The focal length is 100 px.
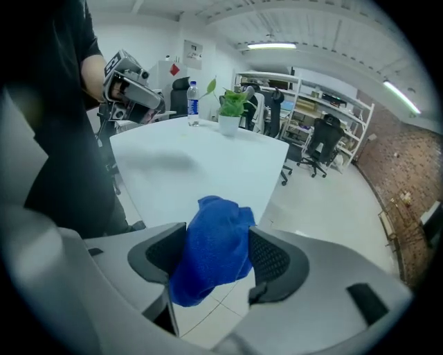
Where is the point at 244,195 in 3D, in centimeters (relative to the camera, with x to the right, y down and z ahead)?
(4.5, 4.1, 18.8)

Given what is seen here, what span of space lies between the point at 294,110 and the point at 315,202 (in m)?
2.30

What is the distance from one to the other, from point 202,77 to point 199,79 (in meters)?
0.10

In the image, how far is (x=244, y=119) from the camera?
1.52 metres

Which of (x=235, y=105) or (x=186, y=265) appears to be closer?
(x=186, y=265)

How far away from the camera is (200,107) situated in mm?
2387

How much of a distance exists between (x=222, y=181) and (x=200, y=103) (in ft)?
9.18

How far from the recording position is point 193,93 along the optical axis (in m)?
0.44

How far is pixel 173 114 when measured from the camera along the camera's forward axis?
3.529 ft

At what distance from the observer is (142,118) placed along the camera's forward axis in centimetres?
17.8

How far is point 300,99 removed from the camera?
188.9 cm

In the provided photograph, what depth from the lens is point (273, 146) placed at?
0.40 m

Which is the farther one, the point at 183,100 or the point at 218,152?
the point at 183,100

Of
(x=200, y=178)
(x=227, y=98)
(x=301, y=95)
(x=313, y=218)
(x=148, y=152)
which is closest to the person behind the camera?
(x=200, y=178)

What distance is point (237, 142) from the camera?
1.274ft

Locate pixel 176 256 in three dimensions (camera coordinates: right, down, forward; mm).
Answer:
(-44, 84, 85)

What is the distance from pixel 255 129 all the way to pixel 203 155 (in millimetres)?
1440
